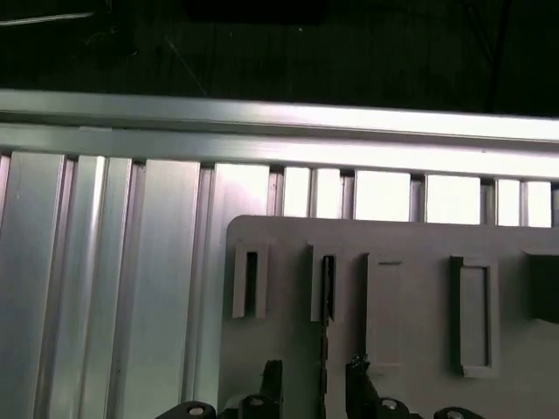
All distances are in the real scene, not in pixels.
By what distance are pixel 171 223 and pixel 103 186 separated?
44 millimetres

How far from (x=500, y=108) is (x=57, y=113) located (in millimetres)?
1151

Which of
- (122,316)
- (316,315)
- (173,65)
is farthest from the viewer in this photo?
(173,65)

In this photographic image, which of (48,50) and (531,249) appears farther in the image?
(48,50)

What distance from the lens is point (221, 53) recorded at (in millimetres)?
1037

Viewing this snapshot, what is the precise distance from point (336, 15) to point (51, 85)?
896 mm

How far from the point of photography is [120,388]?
18.7cm

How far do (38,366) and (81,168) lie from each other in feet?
0.363

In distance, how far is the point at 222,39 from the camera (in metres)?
1.041

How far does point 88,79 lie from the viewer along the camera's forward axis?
1033 mm

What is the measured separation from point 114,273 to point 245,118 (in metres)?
0.113

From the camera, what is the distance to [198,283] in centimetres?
18.9

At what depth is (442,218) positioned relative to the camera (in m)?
0.190

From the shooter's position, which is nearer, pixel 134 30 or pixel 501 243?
pixel 501 243

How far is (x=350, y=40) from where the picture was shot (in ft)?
3.416

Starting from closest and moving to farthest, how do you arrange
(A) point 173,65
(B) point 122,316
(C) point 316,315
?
(C) point 316,315 → (B) point 122,316 → (A) point 173,65

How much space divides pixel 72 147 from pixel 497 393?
26.6 centimetres

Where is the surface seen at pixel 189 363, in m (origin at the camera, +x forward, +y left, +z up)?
(0.187, 0.049, -0.082)

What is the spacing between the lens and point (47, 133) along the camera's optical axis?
0.641 feet

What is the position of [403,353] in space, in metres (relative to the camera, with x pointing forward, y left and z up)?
(0.179, -0.065, -0.074)

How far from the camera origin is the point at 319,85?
1026mm

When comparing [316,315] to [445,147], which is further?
[445,147]

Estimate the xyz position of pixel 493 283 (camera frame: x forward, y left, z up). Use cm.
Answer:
(17.1, -10.6, -3.5)
